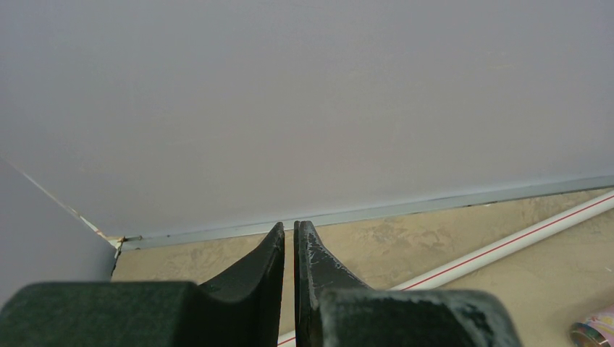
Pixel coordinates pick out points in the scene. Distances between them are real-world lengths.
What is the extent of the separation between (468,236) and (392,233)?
0.124 metres

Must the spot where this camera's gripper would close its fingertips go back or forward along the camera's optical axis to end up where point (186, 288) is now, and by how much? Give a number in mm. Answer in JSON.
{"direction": "back", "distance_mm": 115}

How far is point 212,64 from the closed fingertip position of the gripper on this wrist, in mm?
282

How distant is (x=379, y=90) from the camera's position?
1.314 ft

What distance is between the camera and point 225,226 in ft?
1.955

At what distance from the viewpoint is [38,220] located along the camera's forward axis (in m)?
0.477

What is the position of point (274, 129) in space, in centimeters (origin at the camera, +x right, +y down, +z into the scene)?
(-5.3, -6.6, 43.6)

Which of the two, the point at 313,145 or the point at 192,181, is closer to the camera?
the point at 313,145

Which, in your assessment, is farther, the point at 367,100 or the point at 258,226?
the point at 258,226

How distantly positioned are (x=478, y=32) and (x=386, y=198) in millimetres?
305

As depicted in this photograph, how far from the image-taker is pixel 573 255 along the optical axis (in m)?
0.481

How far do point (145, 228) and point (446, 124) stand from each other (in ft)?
1.842

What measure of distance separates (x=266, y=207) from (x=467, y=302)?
54.4 centimetres

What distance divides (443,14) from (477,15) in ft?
0.127

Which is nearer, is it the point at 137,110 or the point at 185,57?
the point at 185,57

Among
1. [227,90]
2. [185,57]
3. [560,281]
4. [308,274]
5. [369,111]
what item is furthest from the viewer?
[560,281]

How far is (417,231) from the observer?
540 millimetres

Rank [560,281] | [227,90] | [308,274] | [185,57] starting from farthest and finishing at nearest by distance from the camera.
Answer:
[560,281], [227,90], [185,57], [308,274]

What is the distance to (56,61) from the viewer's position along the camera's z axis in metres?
0.342

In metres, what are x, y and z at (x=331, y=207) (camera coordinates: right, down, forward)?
(0.038, 0.058, 0.579)

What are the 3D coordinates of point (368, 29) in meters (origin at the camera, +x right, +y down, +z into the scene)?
(0.063, -0.162, 0.340)

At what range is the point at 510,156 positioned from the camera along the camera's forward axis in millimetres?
513

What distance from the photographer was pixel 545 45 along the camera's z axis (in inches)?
14.53

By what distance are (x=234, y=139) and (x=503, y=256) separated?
458 mm

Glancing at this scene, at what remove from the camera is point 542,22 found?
1.140 ft

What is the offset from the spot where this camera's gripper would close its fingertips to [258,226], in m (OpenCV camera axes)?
(-0.094, 0.070, 0.441)

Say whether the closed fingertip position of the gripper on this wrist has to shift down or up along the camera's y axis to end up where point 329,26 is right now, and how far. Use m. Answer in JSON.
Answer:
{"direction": "up", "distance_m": 0.188}
